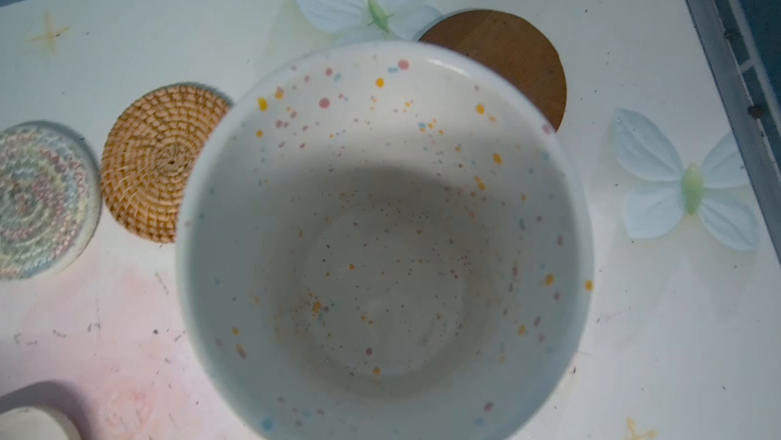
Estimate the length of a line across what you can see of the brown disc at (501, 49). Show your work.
Real span ≈ 9.4 cm
Opposite edges: (451, 16), (566, 91)
Apparent span = √((566 - 451)² + (91 - 16)²) = 137 px
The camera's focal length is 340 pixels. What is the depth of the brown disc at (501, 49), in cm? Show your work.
Distance from the camera = focal length · real span / apparent span = 340 · 9.4 / 137 = 23.3 cm
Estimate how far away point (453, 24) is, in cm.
23.9
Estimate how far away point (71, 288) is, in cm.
23.7
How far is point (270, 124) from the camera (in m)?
0.07
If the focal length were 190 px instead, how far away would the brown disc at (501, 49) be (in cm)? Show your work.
Distance from the camera = focal length · real span / apparent span = 190 · 9.4 / 137 = 13.0 cm
